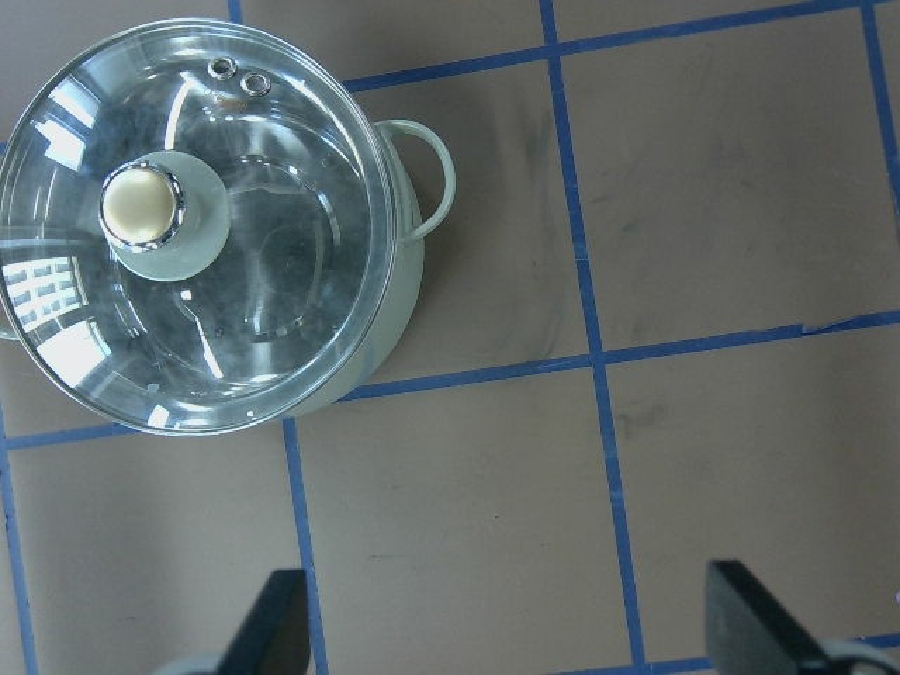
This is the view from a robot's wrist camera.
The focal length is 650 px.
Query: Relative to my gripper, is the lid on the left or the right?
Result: The lid? left.
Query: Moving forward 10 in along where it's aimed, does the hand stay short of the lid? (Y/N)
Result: N.
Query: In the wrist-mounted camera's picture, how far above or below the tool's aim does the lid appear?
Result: 4.1 in up in the tool frame.
